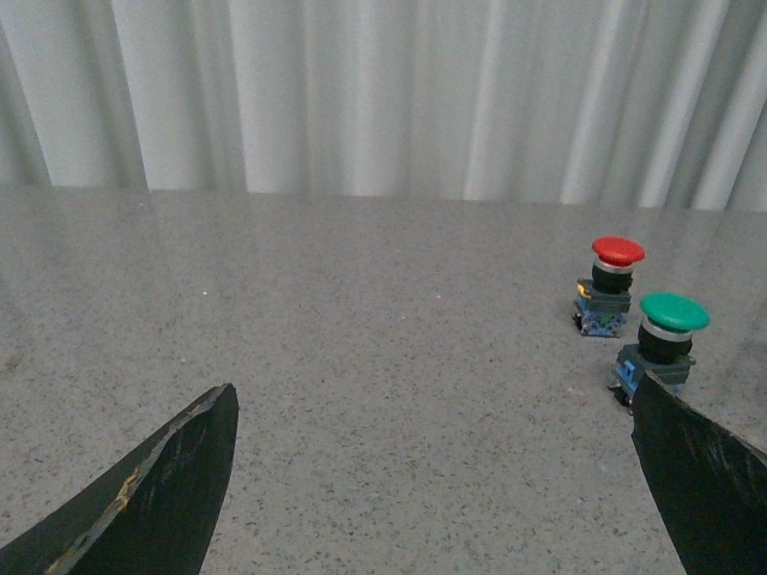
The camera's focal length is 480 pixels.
* **the green button at pixel (663, 346) L-R distance from jaws:** right by 16.1 cm
